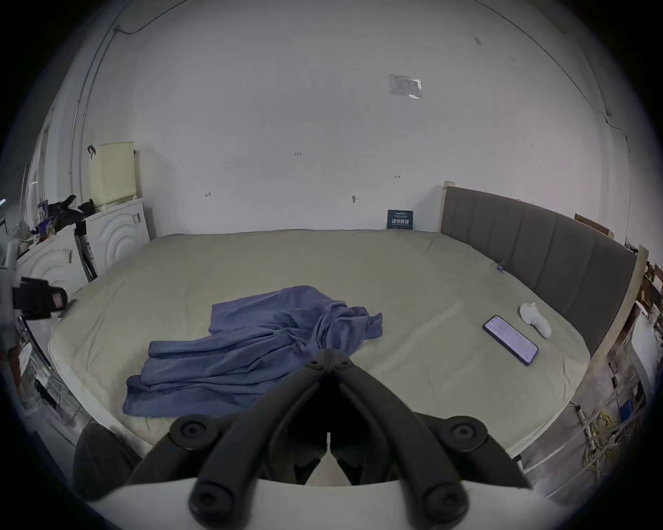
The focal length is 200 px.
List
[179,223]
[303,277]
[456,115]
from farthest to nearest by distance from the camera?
1. [179,223]
2. [456,115]
3. [303,277]

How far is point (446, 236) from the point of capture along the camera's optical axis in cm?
100.3

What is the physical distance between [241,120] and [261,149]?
0.26 meters

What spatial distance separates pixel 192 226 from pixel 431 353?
61.27 inches

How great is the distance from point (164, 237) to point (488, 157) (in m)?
2.42

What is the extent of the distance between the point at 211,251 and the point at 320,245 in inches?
21.21

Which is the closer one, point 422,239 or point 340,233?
point 422,239

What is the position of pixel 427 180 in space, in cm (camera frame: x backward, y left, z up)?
(-108.7, -61.5, 54.5)

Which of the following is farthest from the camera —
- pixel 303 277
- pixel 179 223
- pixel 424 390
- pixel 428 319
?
pixel 179 223

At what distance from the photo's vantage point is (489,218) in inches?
26.26

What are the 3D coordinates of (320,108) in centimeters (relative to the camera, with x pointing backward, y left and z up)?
(-91.3, 6.2, 92.1)

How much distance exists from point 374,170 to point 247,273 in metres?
0.92

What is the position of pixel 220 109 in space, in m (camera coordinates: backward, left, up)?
(-0.866, 0.724, 1.016)

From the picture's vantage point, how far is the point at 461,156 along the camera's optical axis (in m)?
1.00

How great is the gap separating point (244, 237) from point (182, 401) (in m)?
0.95

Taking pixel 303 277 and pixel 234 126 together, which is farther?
pixel 234 126

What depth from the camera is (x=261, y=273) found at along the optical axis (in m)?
0.63

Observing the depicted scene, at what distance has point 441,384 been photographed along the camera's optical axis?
269 mm

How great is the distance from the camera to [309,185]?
1.11 m

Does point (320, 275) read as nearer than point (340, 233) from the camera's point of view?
Yes

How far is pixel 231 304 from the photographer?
1.525ft

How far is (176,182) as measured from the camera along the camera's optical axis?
1.05 metres

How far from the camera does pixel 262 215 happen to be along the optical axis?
3.846ft
